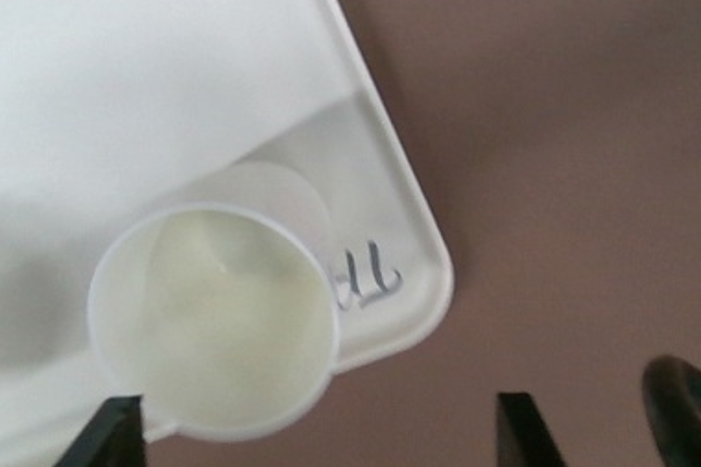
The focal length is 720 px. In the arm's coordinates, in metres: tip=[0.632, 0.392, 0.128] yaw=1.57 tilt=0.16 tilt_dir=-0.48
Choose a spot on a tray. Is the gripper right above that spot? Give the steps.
Tray: pixel (50, 59)
Going straight down, the gripper lands at: (340, 308)
Offset right in the image ≈ -0.119 m
Offset up in the image ≈ 0.066 m
Image right, in the arm's axes = (cos(yaw), sin(yaw)) = (cos(1.57), sin(1.57)) = (0.001, 1.000)
Image up, in the arm's axes = (-sin(yaw), cos(yaw)) = (-1.000, 0.001)
Move = offset right × image right + offset up × image up = -0.119 × (0.001, 1.000) + 0.066 × (-1.000, 0.001) = (-0.066, -0.119) m
Target = tip + move = (0.632, 0.392) + (-0.066, -0.119) = (0.566, 0.273) m
Length of the move = √((-0.066)² + (-0.119)²) = 0.136 m
Lined up (within 0.02 m)? 0.136 ≥ 0.02, so no
